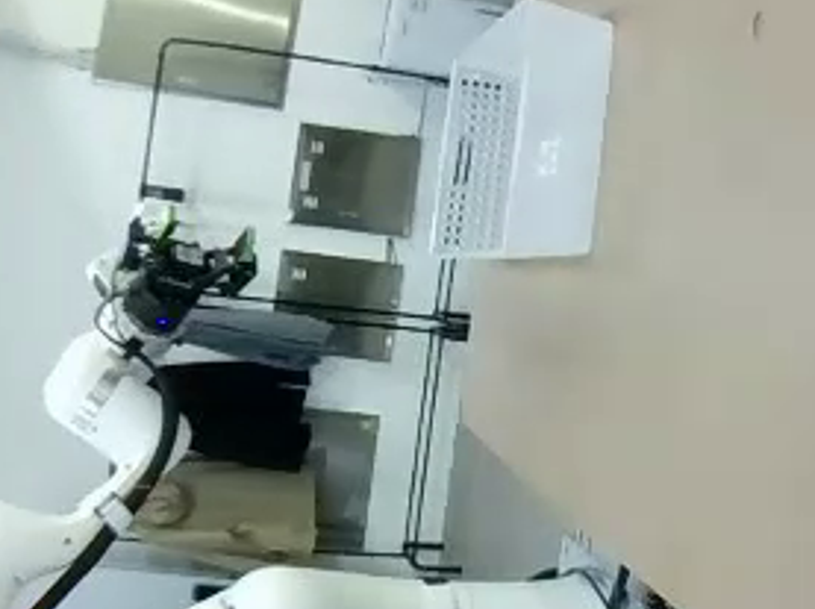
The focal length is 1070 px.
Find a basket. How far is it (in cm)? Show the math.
Pixel: (528, 130)
Opposite edges: (509, 256), (537, 1)
Apparent size = sqrt((537 - 509)^2 + (256 - 1)^2) = 257 px
Actual size: about 19.9 cm
Distance from the camera = focal length * actual size / apparent size = 1070 * 19.9 / 257 = 82.9 cm
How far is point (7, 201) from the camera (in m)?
3.713
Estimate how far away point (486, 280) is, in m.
1.141
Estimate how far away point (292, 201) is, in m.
4.037
